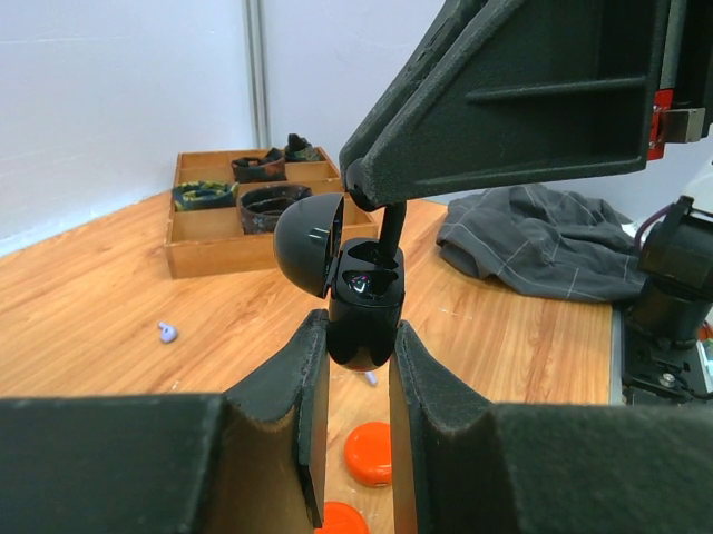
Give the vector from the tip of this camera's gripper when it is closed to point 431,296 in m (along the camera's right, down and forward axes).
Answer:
(0.083, 0.012, 0.374)

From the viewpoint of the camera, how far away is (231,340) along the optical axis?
1.443 ft

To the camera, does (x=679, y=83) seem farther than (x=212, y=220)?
No

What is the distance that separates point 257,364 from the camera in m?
0.414

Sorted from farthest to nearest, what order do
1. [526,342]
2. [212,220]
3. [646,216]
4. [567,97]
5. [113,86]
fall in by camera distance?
[646,216] → [113,86] → [212,220] → [526,342] → [567,97]

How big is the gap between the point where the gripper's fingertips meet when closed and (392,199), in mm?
53

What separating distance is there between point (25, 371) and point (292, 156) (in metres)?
0.511

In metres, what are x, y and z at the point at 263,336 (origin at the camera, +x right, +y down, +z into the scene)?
(-0.103, 0.068, 0.449)

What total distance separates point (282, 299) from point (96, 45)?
0.466m

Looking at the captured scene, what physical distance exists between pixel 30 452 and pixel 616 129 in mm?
140

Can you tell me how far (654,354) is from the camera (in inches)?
17.20

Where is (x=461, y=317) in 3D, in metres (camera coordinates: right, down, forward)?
(0.111, 0.053, 0.491)

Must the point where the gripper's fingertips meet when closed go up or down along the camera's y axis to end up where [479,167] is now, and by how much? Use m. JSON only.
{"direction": "up", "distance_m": 0.046}

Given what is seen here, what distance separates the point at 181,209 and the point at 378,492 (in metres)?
0.446

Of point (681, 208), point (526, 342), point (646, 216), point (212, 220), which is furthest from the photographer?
point (646, 216)

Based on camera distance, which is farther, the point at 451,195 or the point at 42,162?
the point at 451,195

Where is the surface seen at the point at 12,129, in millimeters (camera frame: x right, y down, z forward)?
(-447, -180, 548)

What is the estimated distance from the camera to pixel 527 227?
0.560m

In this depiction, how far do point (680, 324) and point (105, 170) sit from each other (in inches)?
31.15

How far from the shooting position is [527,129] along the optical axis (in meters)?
0.116

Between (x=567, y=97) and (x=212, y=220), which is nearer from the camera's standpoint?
(x=567, y=97)

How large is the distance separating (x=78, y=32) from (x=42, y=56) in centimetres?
6.2

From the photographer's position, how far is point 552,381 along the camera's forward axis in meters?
0.413

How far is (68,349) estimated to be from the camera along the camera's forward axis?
0.417 metres

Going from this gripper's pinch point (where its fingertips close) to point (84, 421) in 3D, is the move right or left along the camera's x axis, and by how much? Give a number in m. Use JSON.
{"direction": "left", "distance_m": 0.021}

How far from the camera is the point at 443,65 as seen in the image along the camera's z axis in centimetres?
10.9

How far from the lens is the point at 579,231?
591mm
